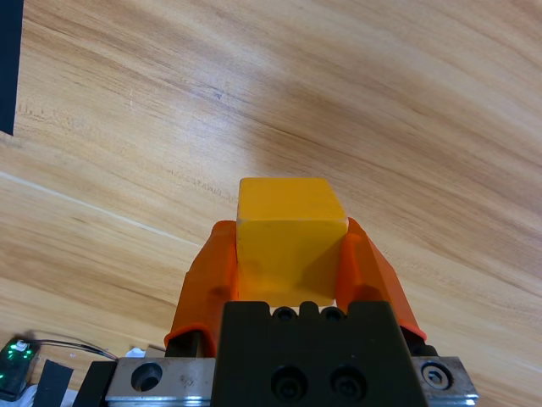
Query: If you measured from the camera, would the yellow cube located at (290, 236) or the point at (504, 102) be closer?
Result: The yellow cube located at (290, 236)
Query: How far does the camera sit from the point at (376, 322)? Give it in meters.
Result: Approximately 0.077 meters
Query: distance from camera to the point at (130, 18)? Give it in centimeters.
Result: Approximately 16.8 centimeters
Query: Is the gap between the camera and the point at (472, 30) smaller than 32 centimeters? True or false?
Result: True
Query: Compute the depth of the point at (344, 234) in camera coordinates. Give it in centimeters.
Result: Approximately 12.2 centimeters
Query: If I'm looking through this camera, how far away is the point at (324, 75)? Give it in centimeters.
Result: Approximately 17.8 centimeters
